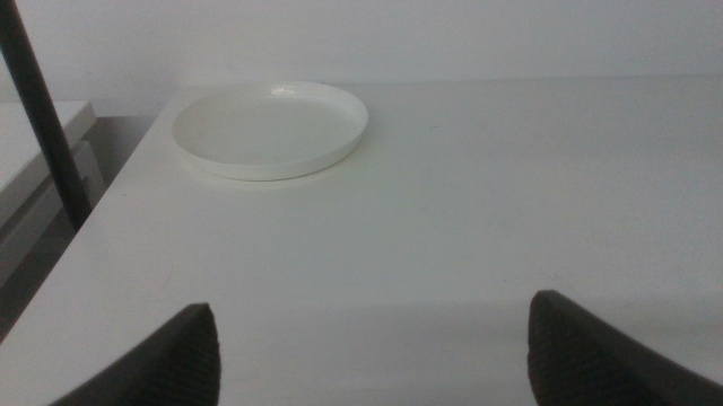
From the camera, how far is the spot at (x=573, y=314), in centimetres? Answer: 10.2 centimetres
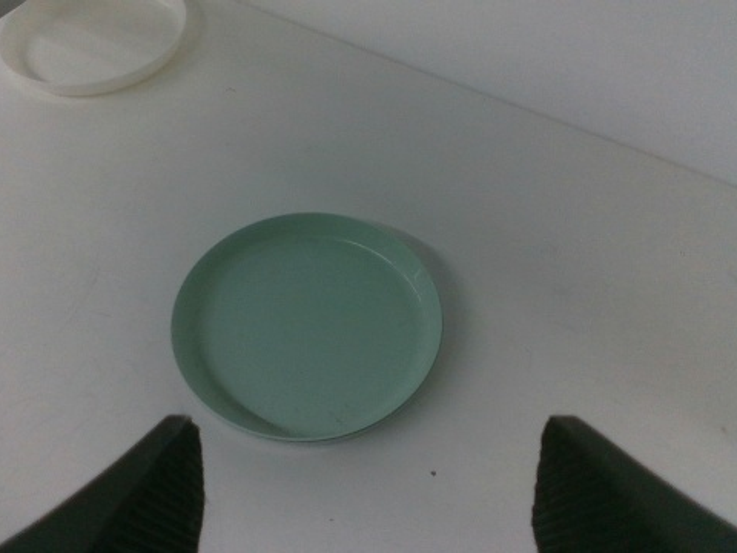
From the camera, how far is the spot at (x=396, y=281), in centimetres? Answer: 50.8 centimetres
